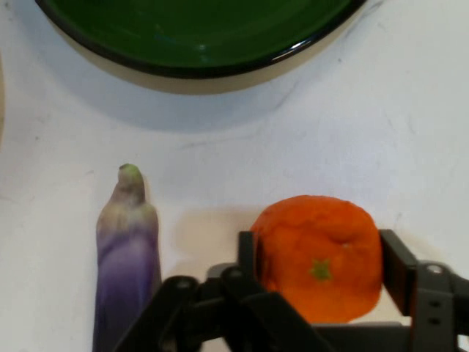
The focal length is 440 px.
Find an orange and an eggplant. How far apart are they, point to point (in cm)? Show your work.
Orange: at (319, 258), depth ≈ 16.1 cm
Eggplant: at (126, 253), depth ≈ 21.8 cm
Difference in the image plane ≈ 8.4 cm
Depth difference = 21.8 − 16.1 = 5.7 cm
Total distance = √(difference in the image plane² + depth difference²) = √(8.4² + 5.7²) = 10.2 cm
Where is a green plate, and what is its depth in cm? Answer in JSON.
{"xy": [198, 37], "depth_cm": 25.1}
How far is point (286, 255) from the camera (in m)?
0.162
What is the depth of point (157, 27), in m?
0.254
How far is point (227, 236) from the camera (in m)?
0.248
